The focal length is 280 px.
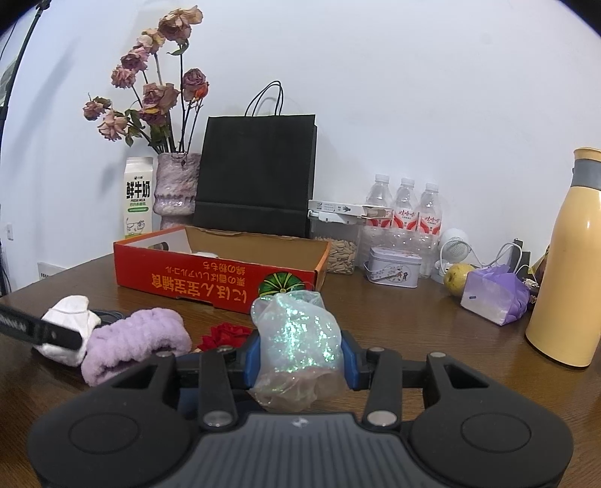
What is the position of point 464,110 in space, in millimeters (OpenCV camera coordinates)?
(413, -406, 534)

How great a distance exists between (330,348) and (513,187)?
750 millimetres

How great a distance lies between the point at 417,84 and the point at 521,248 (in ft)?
1.664

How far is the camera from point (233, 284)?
34.6cm

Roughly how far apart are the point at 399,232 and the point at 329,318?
0.519 metres

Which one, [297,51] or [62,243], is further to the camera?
[62,243]

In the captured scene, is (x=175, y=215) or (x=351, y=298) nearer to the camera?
(x=351, y=298)

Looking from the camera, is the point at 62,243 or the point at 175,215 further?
the point at 62,243

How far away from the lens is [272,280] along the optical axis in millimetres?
334

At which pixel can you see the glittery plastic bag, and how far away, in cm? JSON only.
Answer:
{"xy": [296, 338], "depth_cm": 12.3}

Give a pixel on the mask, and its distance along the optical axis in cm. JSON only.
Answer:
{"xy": [69, 322], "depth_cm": 18.3}

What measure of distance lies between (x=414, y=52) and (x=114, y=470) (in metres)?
0.830

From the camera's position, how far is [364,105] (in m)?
0.576

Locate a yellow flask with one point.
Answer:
(567, 270)

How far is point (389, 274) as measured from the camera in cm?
53.2

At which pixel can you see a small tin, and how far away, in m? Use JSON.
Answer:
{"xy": [394, 266], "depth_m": 0.529}

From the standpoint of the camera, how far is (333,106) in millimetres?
588

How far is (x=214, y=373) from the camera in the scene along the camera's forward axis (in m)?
0.077

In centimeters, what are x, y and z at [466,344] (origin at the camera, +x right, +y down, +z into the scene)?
(21.9, 9.9, 31.5)

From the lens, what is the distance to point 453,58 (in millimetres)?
492

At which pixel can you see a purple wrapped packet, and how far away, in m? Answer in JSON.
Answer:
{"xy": [492, 296], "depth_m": 0.387}

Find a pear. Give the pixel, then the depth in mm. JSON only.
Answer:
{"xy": [456, 277], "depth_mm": 478}

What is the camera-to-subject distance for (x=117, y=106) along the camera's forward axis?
64.3cm
